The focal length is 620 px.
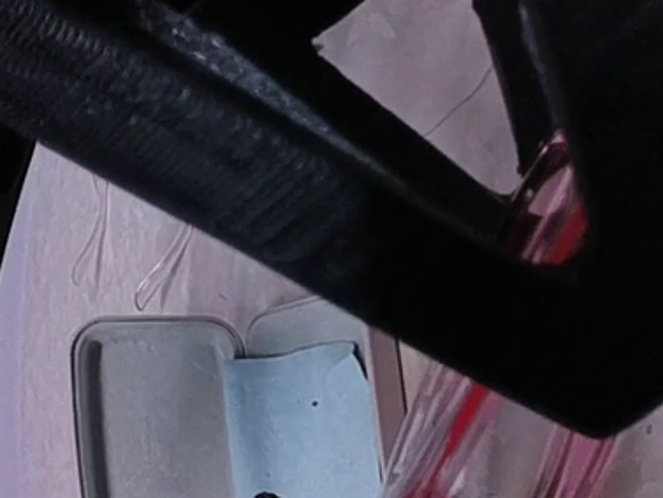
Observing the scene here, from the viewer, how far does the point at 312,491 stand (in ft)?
0.73

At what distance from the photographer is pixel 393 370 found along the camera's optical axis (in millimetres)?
201

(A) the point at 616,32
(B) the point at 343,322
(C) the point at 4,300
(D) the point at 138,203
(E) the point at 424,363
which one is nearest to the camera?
(A) the point at 616,32

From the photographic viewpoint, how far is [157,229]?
347 millimetres

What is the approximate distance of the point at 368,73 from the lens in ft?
0.74

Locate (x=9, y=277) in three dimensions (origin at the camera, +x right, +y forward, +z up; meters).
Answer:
(-0.349, 0.613, -0.034)

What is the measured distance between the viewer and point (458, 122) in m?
0.19

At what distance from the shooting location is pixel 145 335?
0.739 ft

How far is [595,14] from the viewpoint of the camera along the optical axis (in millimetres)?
36

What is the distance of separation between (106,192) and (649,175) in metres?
0.42

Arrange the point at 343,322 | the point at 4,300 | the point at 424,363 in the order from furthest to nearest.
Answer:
1. the point at 4,300
2. the point at 343,322
3. the point at 424,363

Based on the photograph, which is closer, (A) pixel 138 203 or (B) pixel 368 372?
(B) pixel 368 372

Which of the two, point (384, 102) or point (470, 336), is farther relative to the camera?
point (384, 102)

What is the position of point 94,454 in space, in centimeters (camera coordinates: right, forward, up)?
(-8.9, 21.1, -7.6)

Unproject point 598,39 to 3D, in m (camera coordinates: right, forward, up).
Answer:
(0.017, 0.036, 0.014)

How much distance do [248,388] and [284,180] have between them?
0.21 m

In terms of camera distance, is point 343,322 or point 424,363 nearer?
point 424,363

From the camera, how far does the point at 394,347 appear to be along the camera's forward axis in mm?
201

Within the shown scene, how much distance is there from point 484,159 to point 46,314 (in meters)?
0.46

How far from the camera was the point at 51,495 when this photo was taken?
494 mm

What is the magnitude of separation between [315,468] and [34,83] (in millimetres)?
205

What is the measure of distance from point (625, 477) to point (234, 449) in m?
0.15

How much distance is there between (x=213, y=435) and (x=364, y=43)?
16.2 centimetres
